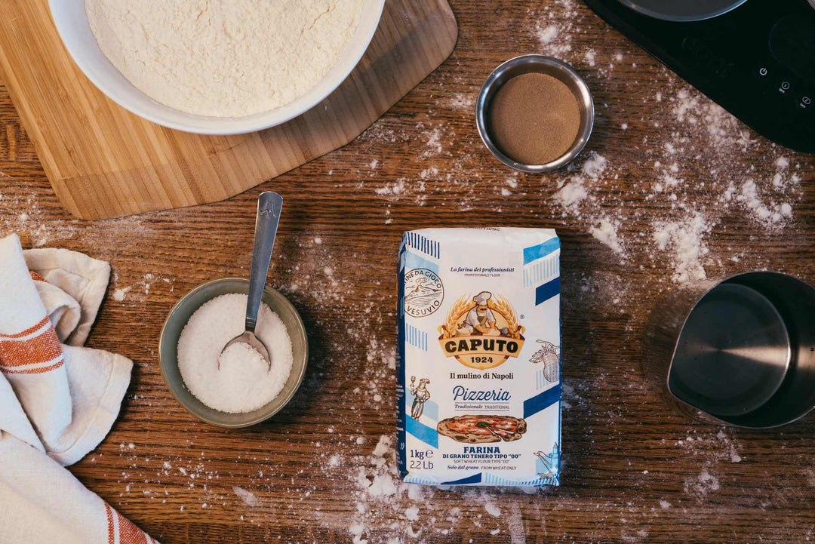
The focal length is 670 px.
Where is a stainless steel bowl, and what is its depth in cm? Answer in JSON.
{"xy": [539, 69], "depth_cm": 48.1}
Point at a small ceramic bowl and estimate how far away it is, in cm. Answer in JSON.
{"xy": [179, 327], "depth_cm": 46.8}
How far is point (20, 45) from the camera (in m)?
0.476
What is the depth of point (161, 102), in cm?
45.5
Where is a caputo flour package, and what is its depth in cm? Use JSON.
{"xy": [480, 358], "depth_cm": 44.6}
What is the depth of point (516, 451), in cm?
44.8
